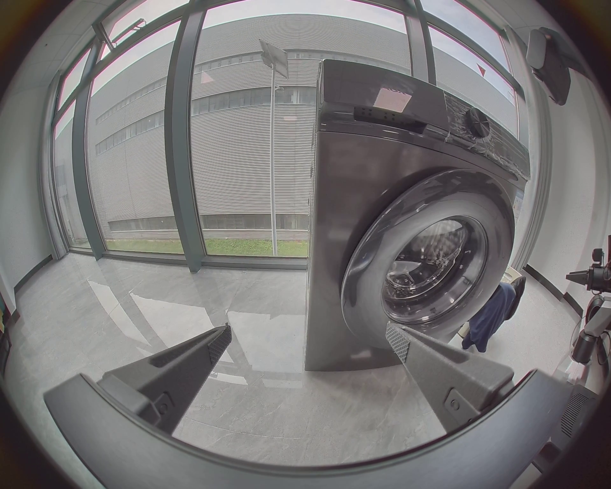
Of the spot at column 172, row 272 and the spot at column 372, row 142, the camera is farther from the spot at column 172, row 272.
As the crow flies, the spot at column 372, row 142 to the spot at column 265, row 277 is 985 millimetres.
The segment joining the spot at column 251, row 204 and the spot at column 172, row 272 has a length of 799 millimetres.
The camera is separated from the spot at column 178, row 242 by 1096 millimetres.
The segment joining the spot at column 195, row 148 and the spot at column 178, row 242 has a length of 707 millimetres.
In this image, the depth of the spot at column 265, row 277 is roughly 1051 millimetres.
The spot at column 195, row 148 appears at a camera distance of 838 millimetres.
